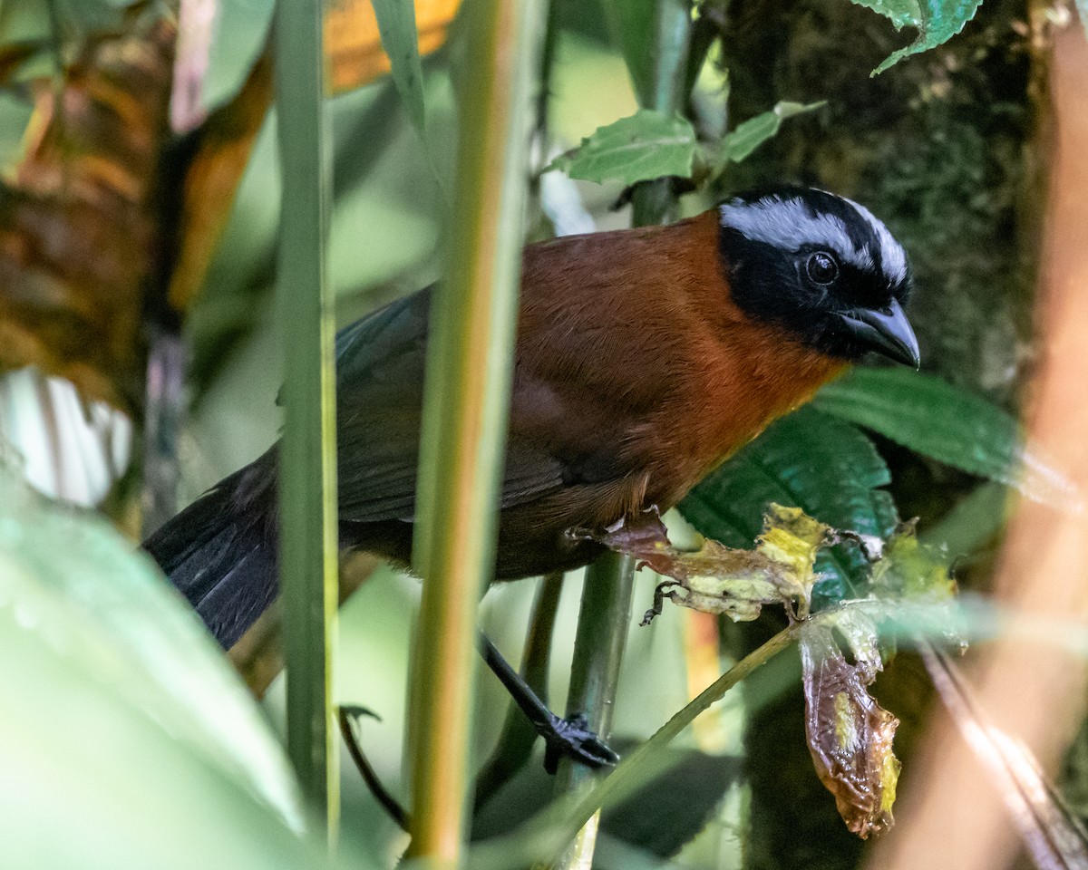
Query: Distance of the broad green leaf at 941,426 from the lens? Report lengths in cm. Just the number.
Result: 41
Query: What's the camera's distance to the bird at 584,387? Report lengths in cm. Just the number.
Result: 44
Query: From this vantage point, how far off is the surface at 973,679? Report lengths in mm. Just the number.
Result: 416
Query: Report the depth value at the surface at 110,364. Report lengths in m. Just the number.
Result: 0.49
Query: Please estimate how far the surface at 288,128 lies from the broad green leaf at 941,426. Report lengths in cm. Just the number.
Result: 20
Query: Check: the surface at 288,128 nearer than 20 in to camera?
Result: yes
